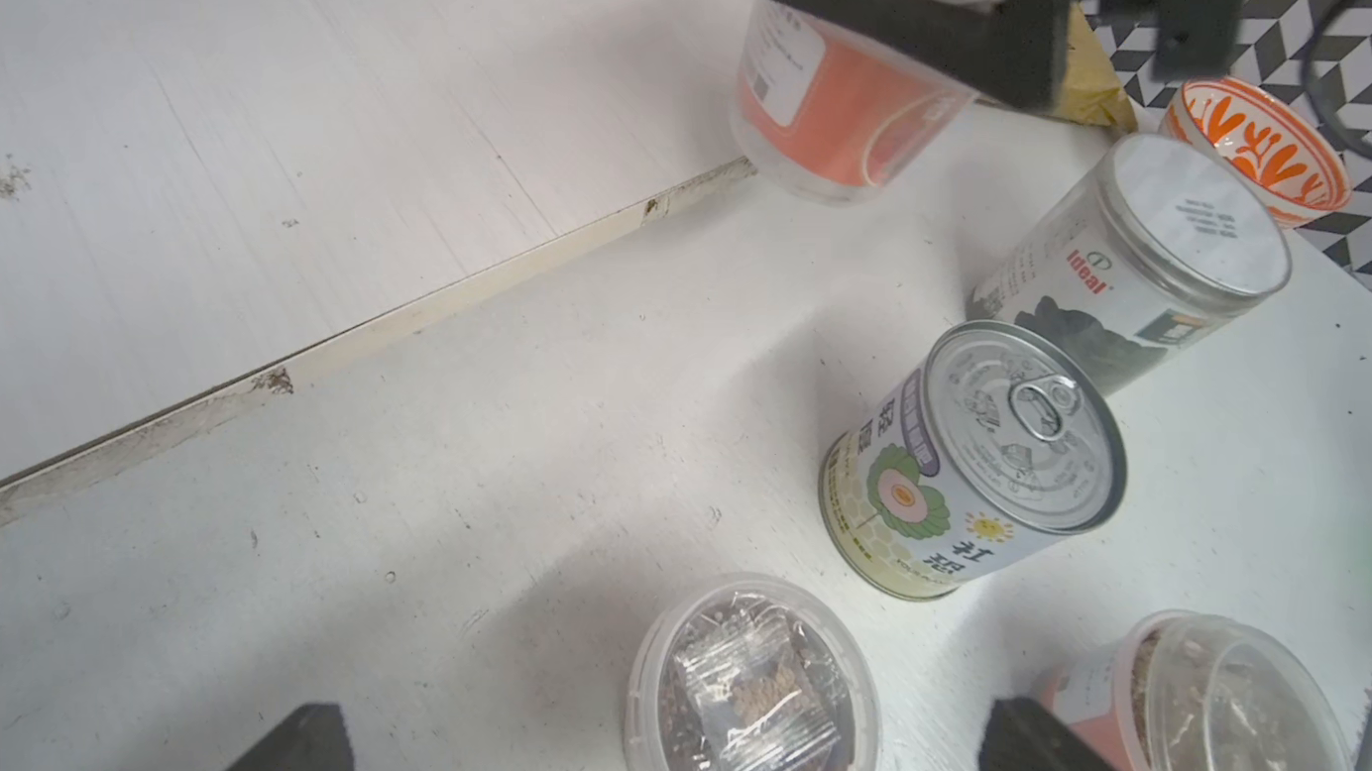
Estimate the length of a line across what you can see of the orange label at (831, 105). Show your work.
Real size ≈ 6.4 cm
Edges: (744, 64), (922, 148)
Apparent size = √((922 − 744)² + (148 − 64)²) = 197 px
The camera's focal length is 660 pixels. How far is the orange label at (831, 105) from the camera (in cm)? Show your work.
Distance from the camera = focal length × real size / apparent size = 660 × 6.4 / 197 = 21.4 cm
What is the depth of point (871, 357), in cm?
32.9
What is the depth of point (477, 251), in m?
0.23
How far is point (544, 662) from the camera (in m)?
0.23
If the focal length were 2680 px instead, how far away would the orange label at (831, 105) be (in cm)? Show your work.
Distance from the camera = focal length × real size / apparent size = 2680 × 6.4 / 197 = 87.1 cm
